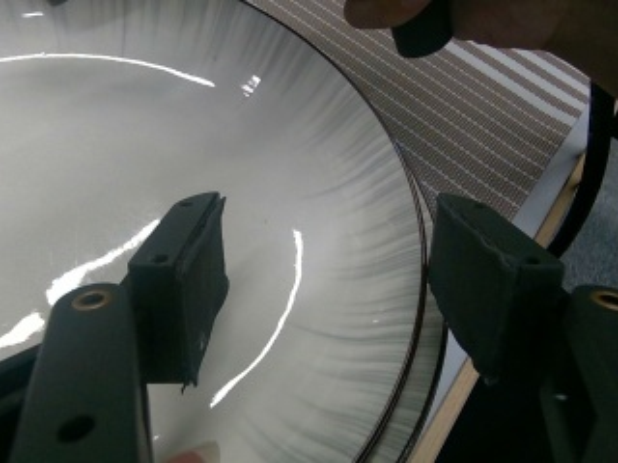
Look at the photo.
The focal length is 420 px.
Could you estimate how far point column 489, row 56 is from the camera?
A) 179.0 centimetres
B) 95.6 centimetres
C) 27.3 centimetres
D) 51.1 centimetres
C)

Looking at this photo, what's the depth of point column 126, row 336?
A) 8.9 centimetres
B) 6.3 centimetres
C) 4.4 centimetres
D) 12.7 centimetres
B)

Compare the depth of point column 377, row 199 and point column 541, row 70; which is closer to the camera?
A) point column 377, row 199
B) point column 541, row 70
A)

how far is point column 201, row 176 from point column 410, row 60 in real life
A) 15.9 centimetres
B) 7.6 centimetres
A)

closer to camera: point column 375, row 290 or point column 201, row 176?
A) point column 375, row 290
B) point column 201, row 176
A)

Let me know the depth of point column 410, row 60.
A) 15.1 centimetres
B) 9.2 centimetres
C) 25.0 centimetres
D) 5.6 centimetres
C)

